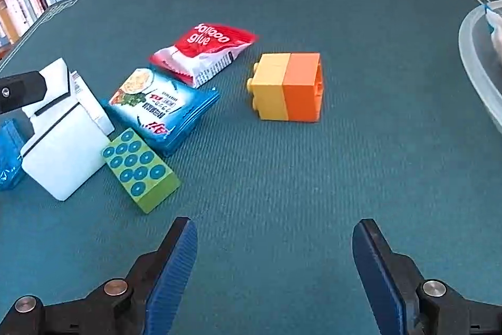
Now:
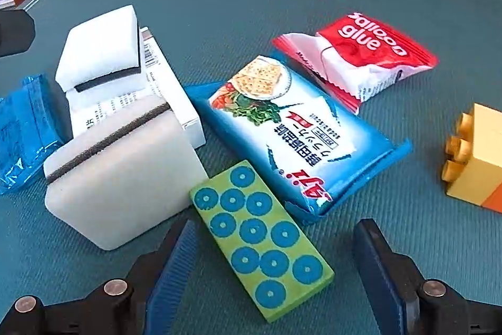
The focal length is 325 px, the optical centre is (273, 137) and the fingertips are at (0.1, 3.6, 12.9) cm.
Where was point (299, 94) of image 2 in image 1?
[157, 83]
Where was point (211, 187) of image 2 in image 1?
[111, 146]
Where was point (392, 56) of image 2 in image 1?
[217, 44]
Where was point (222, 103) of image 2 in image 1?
[116, 101]
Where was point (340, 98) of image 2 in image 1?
[183, 79]
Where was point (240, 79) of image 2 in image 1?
[126, 85]
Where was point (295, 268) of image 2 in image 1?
[151, 172]
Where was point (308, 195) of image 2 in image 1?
[155, 133]
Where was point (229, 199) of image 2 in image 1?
[120, 149]
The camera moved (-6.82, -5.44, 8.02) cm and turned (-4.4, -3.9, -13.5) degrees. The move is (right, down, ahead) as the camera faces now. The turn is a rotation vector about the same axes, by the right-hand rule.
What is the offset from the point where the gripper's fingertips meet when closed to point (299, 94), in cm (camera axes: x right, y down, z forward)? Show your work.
In image 1: (157, 83)
Lens distortion: too large to triangulate
Estimated depth ~ 14.8 cm
Right of the camera = (x - centre x) * depth / focal length = (299 - 273) * 14.8 / 325 = 1.2 cm
Down from the camera = (y - centre y) * depth / focal length = (94 - 137) * 14.8 / 325 = -2.0 cm
Offset = (right, down, depth) - fingertips = (1.2, -2.0, 14.8) - (0.1, 3.6, 12.9) = (1.1, -5.6, 1.9) cm
If I closed now, would that point be between the fingertips? no
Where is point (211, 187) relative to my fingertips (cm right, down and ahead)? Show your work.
In image 1: (111, 146)
Lens distortion: noticeable, but triangulation still works here
Corrected for the turn = (111, 146) rotated by (4.4, 3.9, 13.5) degrees = (142, 87)
Disparity in y = 87 - 187 = -100 px
Pixels from centre = 87 - 137 = -50 px
Depth = (focal length * move down - pixels from centre * move ahead) / disparity = (325 * (-5.44) - (-50) * 8.02) / (-100) = (-1768 - (-401)) / (-100) = -1367 / (-100) = 13.7 cm
Right of the camera = (x - centre x) * depth / focal length = (211 - 273) * 13.7 / 325 = -2.6 cm
Down from the camera = (y - centre y) * depth / focal length = (187 - 137) * 13.7 / 325 = 2.1 cm
Offset = (right, down, depth) - fingertips = (-2.6, 2.1, 13.7) - (0.1, 3.6, 12.9) = (-2.7, -1.5, 0.8) cm
If I closed now, would that point be between the fingertips? maybe
